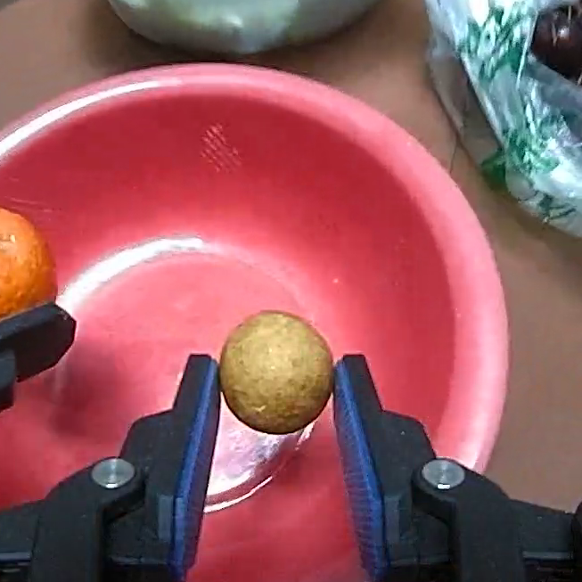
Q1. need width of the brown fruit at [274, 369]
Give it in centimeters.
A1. It's about 2.4 cm across.

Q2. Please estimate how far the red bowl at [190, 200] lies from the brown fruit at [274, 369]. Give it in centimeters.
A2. About 11.5 cm apart.

